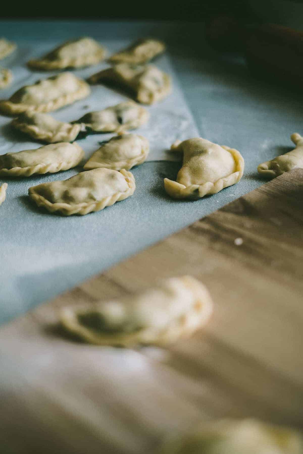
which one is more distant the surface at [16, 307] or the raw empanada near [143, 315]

The surface at [16, 307].

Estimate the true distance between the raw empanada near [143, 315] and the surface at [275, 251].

12.9 cm.

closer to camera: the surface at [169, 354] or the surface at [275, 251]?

The surface at [169, 354].

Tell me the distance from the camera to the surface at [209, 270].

49.9 cm.

